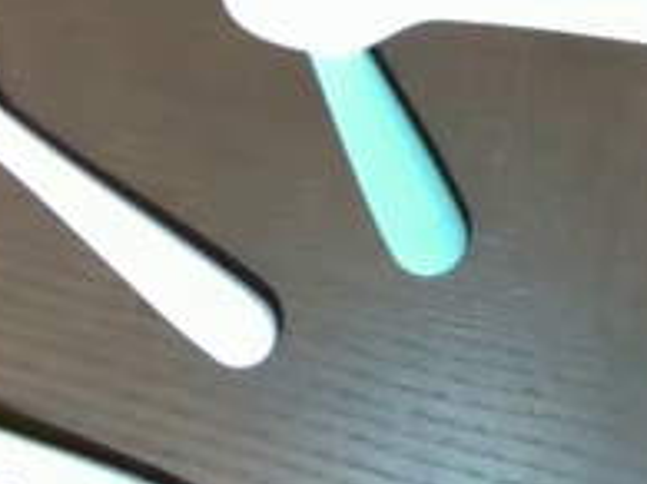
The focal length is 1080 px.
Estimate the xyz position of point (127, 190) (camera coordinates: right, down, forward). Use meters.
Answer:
(-0.053, -0.015, 0.323)

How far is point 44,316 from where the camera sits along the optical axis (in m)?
0.333

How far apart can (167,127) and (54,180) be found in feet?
0.120

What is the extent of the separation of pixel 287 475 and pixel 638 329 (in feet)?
0.360

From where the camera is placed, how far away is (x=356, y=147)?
30.2cm

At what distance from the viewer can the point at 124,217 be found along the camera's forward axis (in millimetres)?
323

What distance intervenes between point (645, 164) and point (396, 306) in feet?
0.263

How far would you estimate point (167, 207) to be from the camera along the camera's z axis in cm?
32.1

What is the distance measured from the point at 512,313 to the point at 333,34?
9.1 centimetres

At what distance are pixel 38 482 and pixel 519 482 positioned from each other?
0.141m

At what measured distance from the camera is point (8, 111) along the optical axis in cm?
33.0

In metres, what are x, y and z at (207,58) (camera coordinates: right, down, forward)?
(-0.031, -0.051, 0.314)

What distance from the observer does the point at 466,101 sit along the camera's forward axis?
296 millimetres

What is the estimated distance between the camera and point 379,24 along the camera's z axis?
295mm

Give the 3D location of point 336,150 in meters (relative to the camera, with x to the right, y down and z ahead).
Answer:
(0.005, -0.025, 0.307)

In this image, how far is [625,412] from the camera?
29.2 centimetres

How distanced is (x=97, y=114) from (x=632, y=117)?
15.0cm

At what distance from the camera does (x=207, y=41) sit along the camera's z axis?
0.313m
